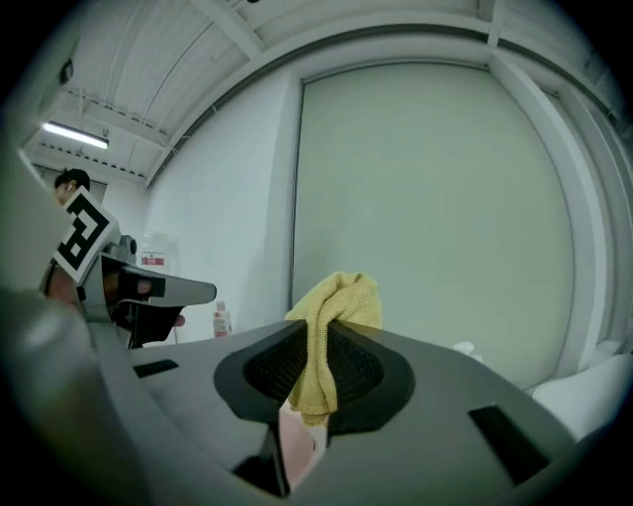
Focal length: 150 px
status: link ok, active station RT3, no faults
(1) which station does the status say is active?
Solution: station RT3
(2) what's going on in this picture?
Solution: a gripper seen from its own camera is in a white room with a large pale green panel, holding a yellow cloth, while a person with another gripper device is off to the left.
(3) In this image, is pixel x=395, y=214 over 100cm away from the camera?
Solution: No.
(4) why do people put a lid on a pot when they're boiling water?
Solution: the lid keeps heat in, so the water boils faster.
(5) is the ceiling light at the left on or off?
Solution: the ceiling light is on.
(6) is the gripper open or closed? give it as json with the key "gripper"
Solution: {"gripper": "closed"}
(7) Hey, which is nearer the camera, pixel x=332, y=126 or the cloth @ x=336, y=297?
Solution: cloth @ x=336, y=297
